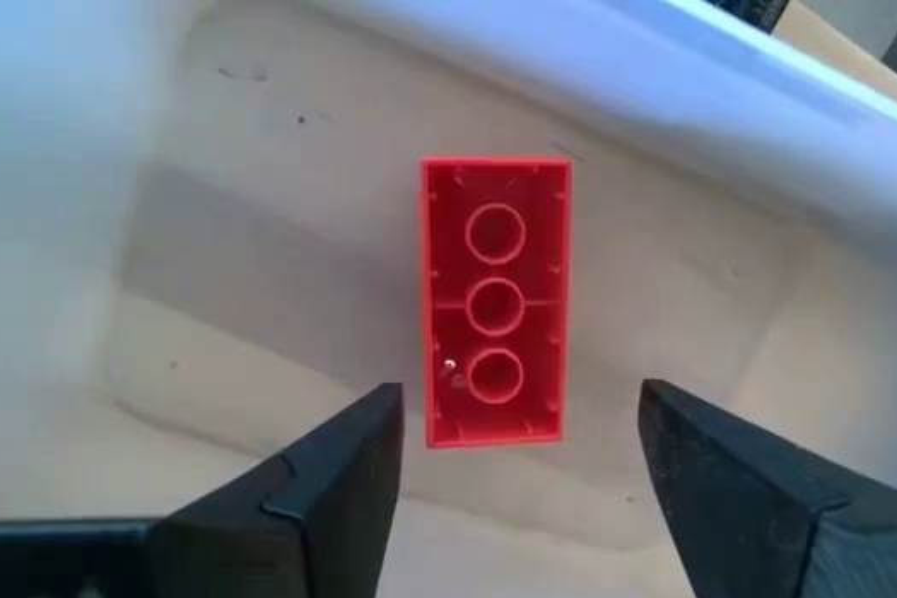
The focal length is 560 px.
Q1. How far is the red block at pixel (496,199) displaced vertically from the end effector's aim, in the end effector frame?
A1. 1.4 inches up

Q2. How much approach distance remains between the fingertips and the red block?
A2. 0.8 inches

